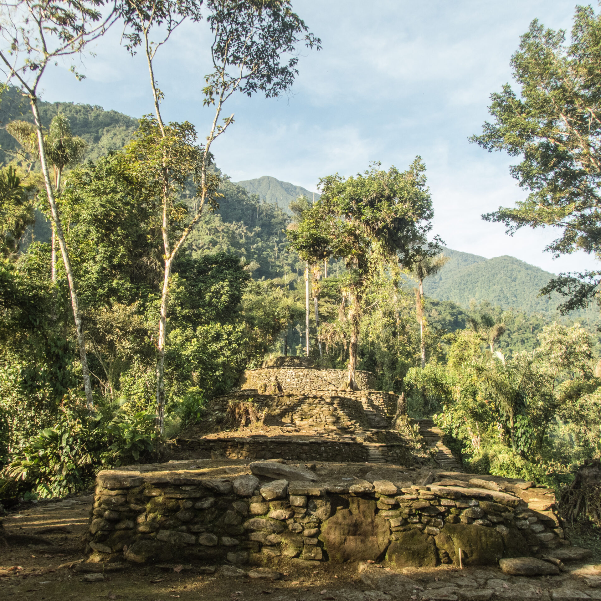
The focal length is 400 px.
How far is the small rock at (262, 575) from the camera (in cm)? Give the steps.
Edges: (246, 573), (282, 576)
True size: about 35.7 cm
Apparent size = sqrt((282 - 246)^2 + (576 - 573)^2) = 36 px
Distance from the camera = focal length * true size / apparent size = 400 * 35.7 / 36 = 396.7 cm
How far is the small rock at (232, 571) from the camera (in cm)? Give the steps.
Edges: (219, 570), (245, 573)
True size: about 26.7 cm
Apparent size = sqrt((245 - 219)^2 + (573 - 570)^2) = 26 px
Distance from the camera = focal length * true size / apparent size = 400 * 26.7 / 26 = 410.8 cm
